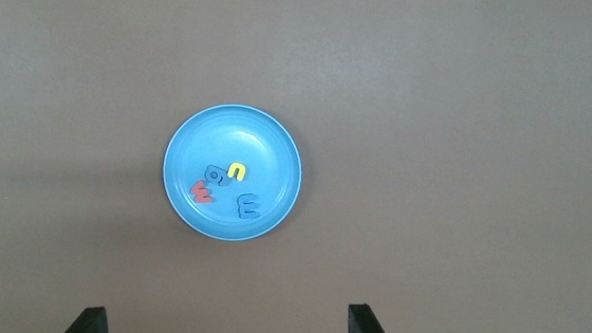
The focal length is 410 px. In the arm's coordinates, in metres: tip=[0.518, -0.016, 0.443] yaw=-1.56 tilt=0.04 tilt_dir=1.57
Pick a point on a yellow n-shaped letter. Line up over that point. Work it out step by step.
Yellow n-shaped letter: at (238, 168)
Going straight down, the gripper lands at: (257, 168)
Gap right in the image ≈ -0.028 m
Gap up in the image ≈ 0.000 m
Image right, in the arm's axes = (cos(yaw), sin(yaw)) = (cos(-1.56), sin(-1.56)) = (0.011, -1.000)
Image up, in the arm's axes = (-sin(yaw), cos(yaw)) = (1.000, 0.011)
Move = gap right × image right + gap up × image up = -0.028 × (0.011, -1.000) + 0.000 × (1.000, 0.011) = (0.000, 0.028) m
New position = tip + move = (0.518, -0.016) + (0.000, 0.028) = (0.518, 0.012) m
Length of the move = √(0.000² + 0.028²) = 0.028 m
Lined up before the move (within 0.02 m)? 0.028 ≥ 0.02, so no
